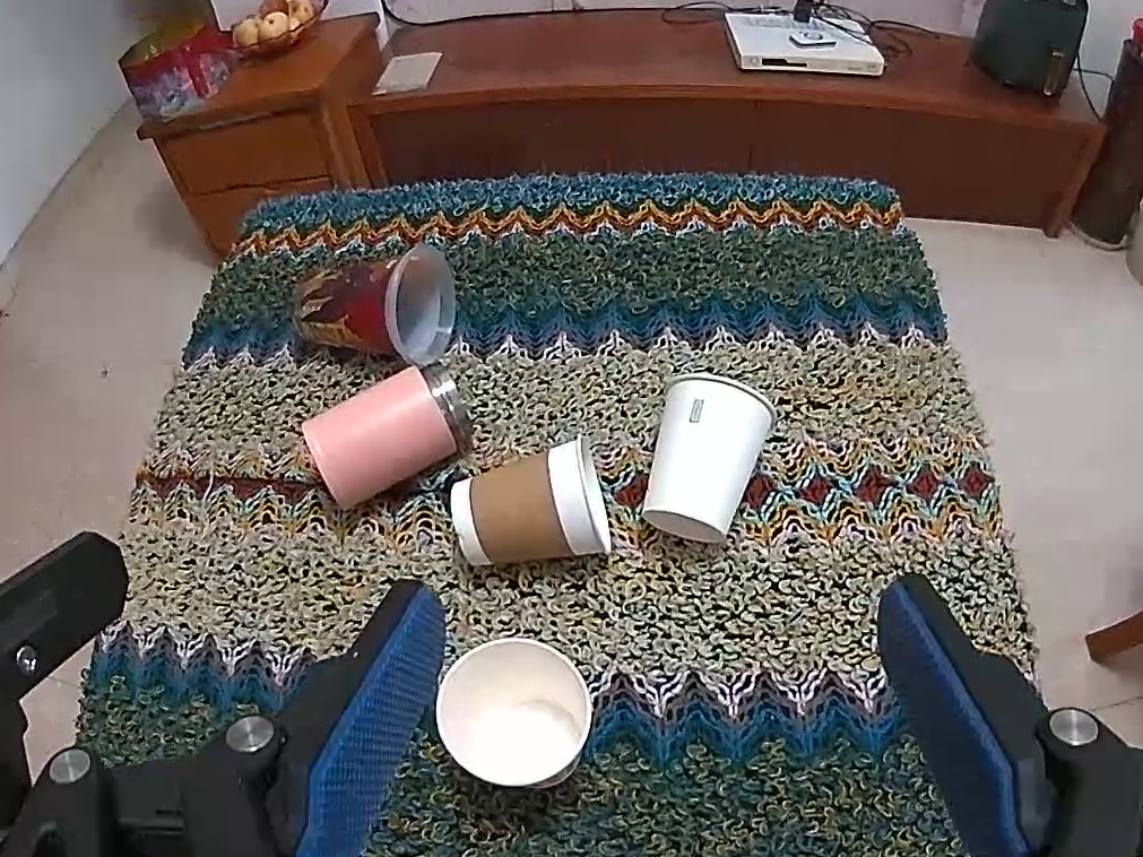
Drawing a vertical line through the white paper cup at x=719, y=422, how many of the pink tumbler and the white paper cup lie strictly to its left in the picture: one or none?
one
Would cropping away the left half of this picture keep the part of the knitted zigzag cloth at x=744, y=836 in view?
yes
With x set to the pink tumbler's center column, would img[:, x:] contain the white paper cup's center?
yes
